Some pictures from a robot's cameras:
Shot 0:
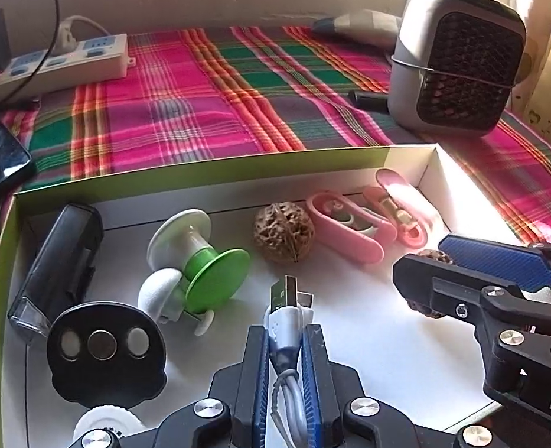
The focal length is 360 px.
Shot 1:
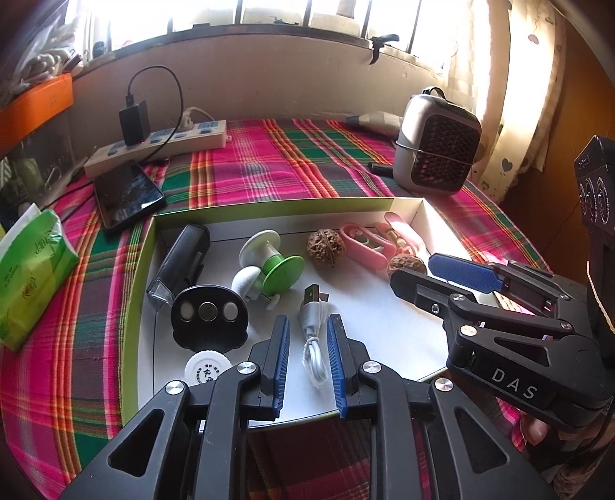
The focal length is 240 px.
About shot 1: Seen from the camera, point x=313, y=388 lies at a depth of 4.9 inches.
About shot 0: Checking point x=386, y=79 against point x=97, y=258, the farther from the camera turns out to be point x=386, y=79.
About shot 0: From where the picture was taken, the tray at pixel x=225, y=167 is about 6.9 inches away.
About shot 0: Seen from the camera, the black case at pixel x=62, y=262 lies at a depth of 5.2 inches.
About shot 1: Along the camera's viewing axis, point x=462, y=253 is 6.6 inches out.
